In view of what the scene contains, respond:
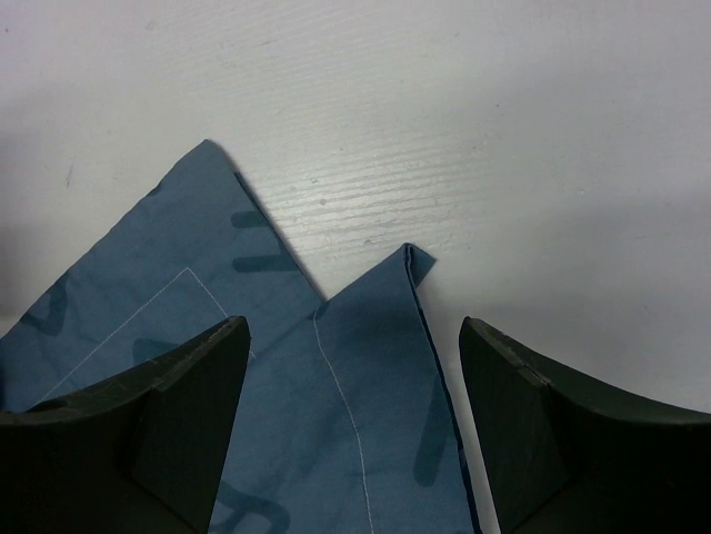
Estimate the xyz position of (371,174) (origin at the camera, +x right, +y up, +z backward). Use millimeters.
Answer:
(9, 42, -201)

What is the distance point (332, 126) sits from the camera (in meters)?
0.205

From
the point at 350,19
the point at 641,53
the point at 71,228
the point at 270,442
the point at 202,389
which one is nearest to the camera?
the point at 202,389

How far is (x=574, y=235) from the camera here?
7.14 inches

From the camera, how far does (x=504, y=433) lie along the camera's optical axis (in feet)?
0.341

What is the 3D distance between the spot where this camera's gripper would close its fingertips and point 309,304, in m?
0.066

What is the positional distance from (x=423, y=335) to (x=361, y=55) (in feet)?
0.425

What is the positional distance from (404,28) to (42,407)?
19.2cm

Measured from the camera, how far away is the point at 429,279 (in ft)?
0.650

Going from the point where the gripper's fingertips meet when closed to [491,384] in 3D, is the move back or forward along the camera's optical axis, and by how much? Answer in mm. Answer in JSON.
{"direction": "back", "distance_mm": 36}

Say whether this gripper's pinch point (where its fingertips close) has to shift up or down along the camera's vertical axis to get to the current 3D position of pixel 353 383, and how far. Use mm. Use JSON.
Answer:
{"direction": "down", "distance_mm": 35}

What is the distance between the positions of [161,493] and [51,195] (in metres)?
0.231

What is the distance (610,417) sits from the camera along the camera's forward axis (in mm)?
63

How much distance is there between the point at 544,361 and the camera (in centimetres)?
10.1

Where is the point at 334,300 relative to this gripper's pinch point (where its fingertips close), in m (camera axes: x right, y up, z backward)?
(-0.008, 0.004, -0.055)

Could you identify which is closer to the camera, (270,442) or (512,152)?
(512,152)

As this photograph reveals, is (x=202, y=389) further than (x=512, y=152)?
No

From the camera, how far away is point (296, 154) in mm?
210

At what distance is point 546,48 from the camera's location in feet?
0.587

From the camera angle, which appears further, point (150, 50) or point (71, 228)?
point (71, 228)

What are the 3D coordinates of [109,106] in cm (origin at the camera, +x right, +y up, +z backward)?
(-13.2, 8.7, -23.6)

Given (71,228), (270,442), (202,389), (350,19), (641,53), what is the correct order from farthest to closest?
1. (71,228)
2. (270,442)
3. (350,19)
4. (641,53)
5. (202,389)

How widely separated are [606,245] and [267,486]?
0.200 meters

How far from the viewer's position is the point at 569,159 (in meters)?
0.180

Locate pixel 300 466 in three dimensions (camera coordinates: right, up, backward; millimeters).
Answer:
(-26, -103, -222)

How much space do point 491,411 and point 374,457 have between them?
11.4cm

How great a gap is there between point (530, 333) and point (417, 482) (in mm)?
87
